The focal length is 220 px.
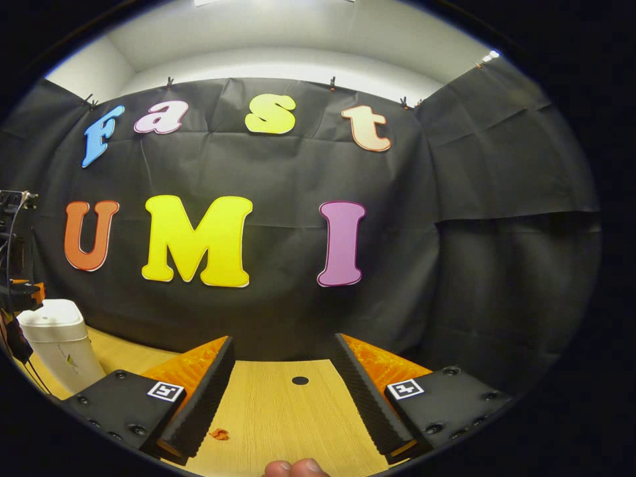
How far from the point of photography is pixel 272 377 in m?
0.525

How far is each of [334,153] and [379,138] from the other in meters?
0.273

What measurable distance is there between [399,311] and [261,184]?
67.7 cm

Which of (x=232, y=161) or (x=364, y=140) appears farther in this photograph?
(x=364, y=140)

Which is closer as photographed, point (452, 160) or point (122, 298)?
point (122, 298)

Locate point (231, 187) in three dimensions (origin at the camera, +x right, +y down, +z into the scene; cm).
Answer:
(-26.3, -18.4, 59.6)

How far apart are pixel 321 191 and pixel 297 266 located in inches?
11.26

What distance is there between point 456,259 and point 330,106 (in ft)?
2.882

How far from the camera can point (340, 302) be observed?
644 mm

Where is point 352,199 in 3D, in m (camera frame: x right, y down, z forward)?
(0.119, -0.146, 0.691)

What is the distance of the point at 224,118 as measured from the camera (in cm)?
62.8

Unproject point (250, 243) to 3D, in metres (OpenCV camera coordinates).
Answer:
(-0.193, 0.016, 0.583)

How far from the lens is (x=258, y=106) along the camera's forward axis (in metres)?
0.688

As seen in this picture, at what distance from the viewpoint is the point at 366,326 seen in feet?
2.167

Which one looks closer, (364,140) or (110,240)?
(110,240)

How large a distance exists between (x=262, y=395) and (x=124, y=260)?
25.08 inches

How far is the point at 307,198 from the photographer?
2.148ft

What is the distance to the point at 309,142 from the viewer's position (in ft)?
2.338

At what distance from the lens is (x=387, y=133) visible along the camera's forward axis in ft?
2.706

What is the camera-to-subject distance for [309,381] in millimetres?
527

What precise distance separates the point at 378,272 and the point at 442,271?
27.3 centimetres
